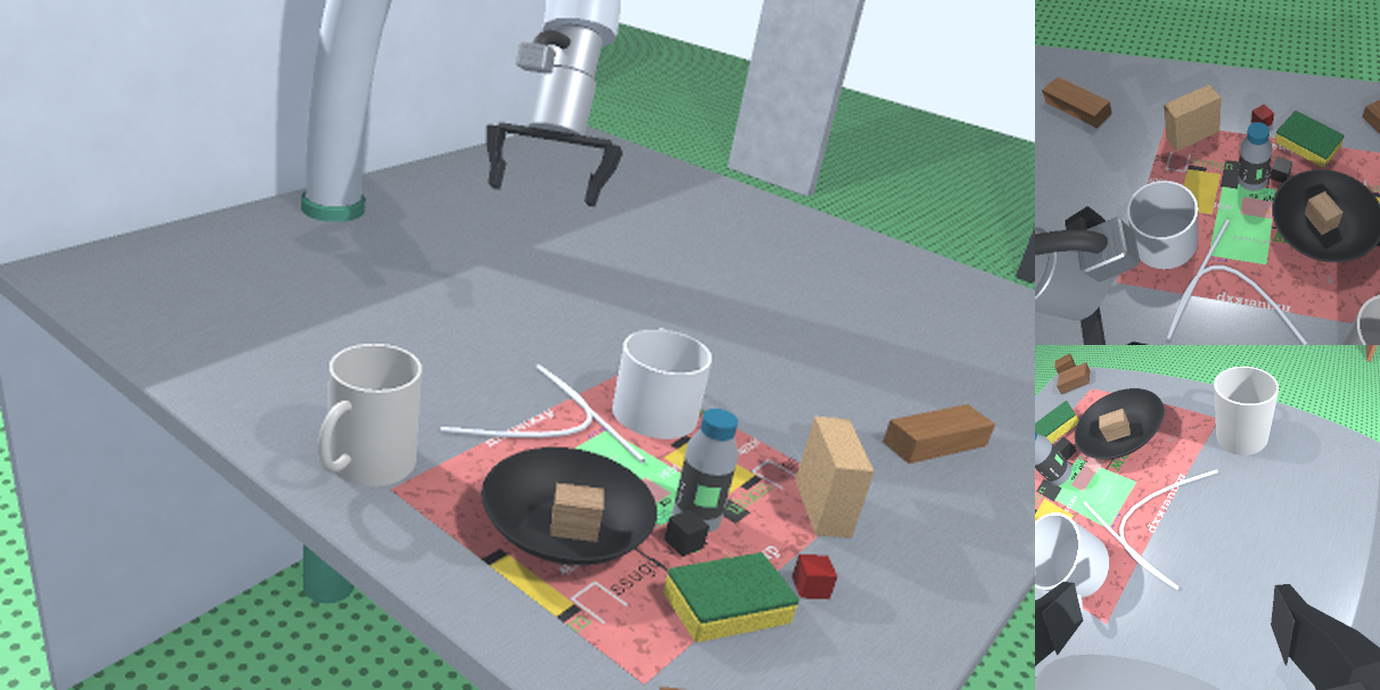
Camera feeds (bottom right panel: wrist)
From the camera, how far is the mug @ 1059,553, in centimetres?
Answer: Depth: 32.4 centimetres.
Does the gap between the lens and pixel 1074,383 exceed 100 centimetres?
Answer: No.
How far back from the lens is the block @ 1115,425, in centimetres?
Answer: 36.4 centimetres from the camera.
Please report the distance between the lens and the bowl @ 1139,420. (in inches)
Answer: It's roughly 15.9 inches from the lens.
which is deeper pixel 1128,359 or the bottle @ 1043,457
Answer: That's pixel 1128,359.
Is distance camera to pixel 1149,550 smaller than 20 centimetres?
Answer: No.
